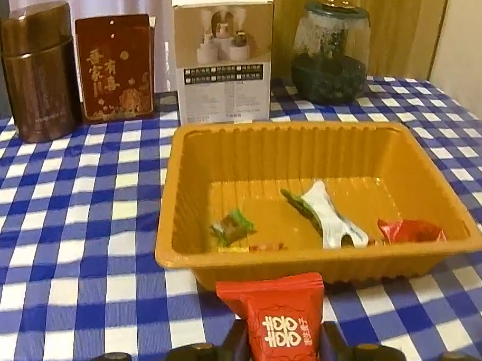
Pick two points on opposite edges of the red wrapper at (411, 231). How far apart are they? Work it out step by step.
Real size ≈ 5.9 cm
Endpoints: (380, 231), (443, 232)
Size in the image = sqrt((443 - 380)^2 + (232 - 231)^2) = 63 px
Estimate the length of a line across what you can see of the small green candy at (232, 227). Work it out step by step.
Real size ≈ 3.8 cm
Endpoints: (215, 239), (247, 218)
Size in the image = sqrt((247 - 215)^2 + (239 - 218)^2) = 38 px
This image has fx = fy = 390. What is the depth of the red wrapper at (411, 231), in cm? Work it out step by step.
Depth = focal length * real size / size in the image = 390 * 5.9 / 63 = 36.5 cm
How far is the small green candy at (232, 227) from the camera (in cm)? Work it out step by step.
Depth = focal length * real size / size in the image = 390 * 3.8 / 38 = 39.0 cm
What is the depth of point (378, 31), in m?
0.68
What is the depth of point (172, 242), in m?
0.29
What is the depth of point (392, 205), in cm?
44.4
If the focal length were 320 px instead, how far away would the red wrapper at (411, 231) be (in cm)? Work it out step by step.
Depth = focal length * real size / size in the image = 320 * 5.9 / 63 = 30.0 cm
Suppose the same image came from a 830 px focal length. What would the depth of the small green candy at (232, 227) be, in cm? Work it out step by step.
Depth = focal length * real size / size in the image = 830 * 3.8 / 38 = 83.0 cm
